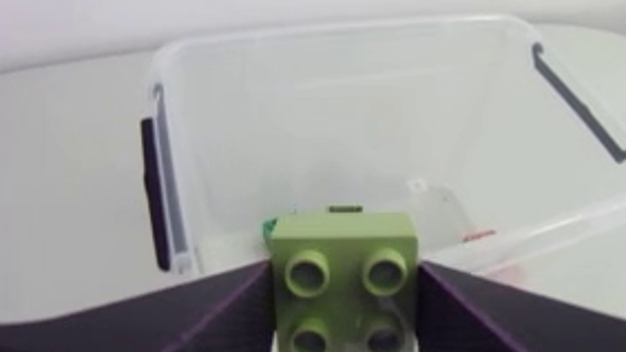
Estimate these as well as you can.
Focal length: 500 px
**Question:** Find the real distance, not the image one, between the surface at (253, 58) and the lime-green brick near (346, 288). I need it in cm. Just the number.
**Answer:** 23.7

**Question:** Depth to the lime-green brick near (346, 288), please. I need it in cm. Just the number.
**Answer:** 10.6

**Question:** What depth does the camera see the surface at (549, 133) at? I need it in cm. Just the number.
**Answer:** 34.3

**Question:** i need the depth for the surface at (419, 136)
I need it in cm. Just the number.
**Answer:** 41.2

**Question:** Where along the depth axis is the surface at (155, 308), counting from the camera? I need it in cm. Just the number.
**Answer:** 6.8

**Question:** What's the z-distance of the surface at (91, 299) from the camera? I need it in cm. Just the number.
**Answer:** 36.4

